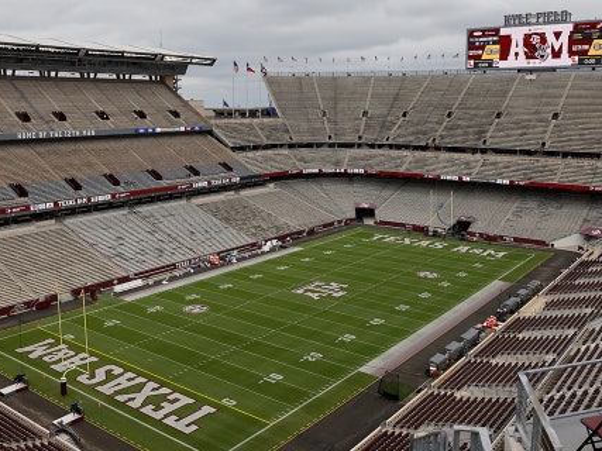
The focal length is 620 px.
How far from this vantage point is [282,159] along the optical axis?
6916 cm

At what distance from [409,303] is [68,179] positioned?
95.2ft

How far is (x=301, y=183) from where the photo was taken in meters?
69.0

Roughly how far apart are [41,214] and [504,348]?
115 ft

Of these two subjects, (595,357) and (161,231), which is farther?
(161,231)

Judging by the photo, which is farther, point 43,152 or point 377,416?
point 43,152

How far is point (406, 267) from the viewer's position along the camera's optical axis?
153 feet

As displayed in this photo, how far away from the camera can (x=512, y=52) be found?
64676mm

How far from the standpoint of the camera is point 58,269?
135 feet

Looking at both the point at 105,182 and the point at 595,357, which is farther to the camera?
the point at 105,182

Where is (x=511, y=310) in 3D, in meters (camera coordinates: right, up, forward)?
(11.88, -4.83, 35.55)

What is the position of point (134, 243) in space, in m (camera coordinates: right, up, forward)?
(-12.70, -1.35, 47.27)

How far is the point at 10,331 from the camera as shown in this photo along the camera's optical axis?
33.4 metres

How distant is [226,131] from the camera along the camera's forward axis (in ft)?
226

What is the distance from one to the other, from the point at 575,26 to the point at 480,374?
48412mm

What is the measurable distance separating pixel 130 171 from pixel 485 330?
34.4 metres

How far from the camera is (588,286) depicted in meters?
33.9

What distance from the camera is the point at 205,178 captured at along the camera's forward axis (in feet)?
192

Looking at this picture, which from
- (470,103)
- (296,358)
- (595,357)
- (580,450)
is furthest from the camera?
(470,103)

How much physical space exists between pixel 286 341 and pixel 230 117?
4700 centimetres

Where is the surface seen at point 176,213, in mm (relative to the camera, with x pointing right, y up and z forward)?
(-10784, 1039, 53904)

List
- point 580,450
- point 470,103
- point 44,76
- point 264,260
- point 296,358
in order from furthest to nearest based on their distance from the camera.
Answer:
point 470,103 → point 44,76 → point 264,260 → point 296,358 → point 580,450

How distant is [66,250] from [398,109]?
1755 inches
